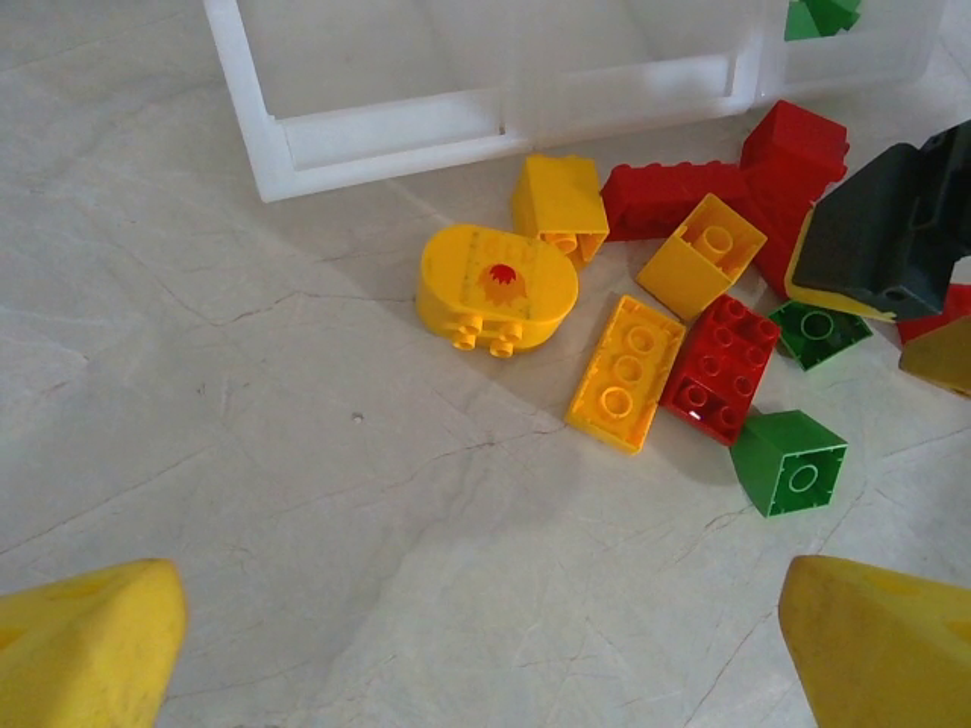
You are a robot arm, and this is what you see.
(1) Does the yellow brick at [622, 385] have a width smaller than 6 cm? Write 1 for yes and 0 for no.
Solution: 1
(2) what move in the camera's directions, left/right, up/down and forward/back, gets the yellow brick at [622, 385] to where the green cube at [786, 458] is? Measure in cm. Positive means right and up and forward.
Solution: 6.0, -2.8, -1.8
